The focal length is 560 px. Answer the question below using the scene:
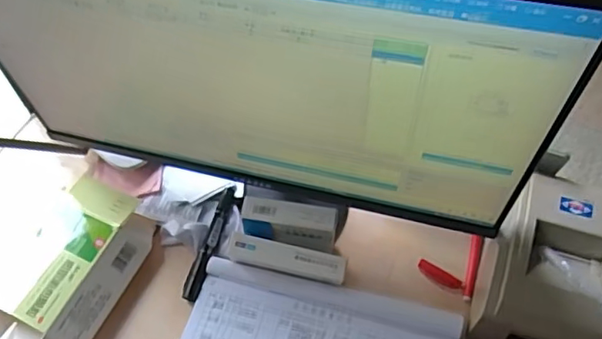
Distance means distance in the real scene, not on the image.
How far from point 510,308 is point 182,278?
0.355m

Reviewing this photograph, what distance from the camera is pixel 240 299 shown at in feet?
2.084

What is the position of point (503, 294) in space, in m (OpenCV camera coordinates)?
(0.193, 0.120, 0.554)

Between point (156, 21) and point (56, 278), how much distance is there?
1.057ft

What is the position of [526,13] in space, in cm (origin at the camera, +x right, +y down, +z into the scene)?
(13.8, -9.6, 35.5)

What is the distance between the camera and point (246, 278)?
647 millimetres

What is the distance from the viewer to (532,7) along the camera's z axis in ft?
1.155

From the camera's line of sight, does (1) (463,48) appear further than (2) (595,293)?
No

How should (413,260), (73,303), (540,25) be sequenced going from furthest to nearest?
(413,260)
(73,303)
(540,25)

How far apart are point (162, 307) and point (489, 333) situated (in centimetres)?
35.1

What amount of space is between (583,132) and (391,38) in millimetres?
1705

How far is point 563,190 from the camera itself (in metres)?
0.595

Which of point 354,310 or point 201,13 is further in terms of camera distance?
point 354,310

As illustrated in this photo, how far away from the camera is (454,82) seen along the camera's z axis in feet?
1.392

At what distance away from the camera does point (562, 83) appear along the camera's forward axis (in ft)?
1.303

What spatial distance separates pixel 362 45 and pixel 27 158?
0.574 meters

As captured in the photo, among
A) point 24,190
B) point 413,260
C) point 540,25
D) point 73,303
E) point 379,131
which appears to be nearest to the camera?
point 540,25

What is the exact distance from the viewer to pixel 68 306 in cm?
59.8

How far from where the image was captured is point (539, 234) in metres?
0.572

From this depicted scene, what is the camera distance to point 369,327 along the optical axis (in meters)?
0.611

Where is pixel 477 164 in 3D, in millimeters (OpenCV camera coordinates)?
(154, -4, 504)

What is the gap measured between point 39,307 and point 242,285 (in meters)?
0.220

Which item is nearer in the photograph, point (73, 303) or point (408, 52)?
point (408, 52)
